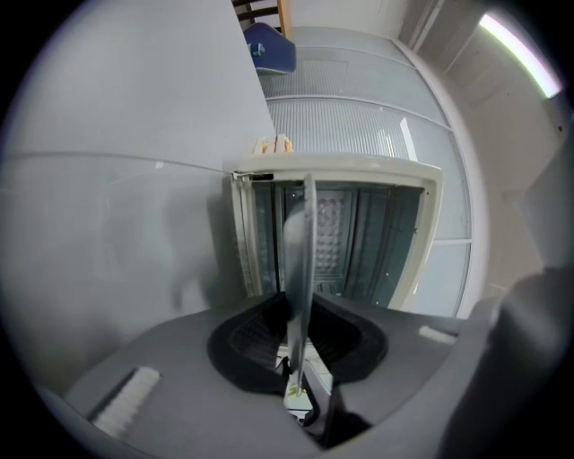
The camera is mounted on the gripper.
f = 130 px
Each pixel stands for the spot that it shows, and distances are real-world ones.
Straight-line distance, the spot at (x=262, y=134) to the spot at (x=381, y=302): 0.415 meters.
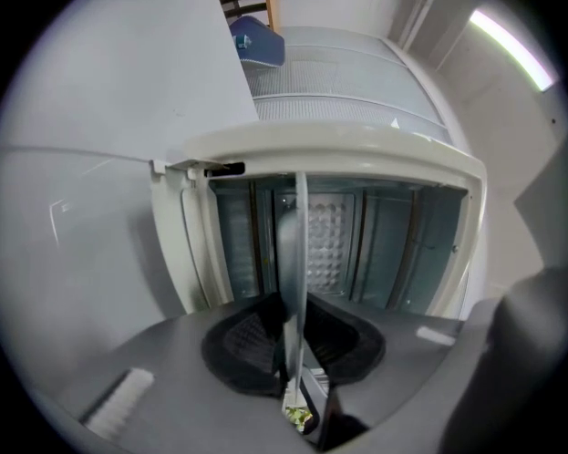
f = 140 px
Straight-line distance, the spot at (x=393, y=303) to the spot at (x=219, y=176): 0.258 meters.
